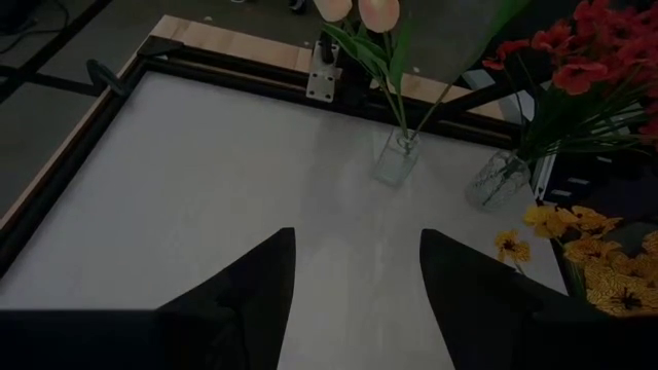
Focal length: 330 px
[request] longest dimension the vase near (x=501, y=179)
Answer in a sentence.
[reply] It's 11.0cm long.
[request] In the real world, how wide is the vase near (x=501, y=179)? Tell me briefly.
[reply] About 6.4cm, judging by the image.
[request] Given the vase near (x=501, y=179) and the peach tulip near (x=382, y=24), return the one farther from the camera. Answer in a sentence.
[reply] The vase is the more distant one.
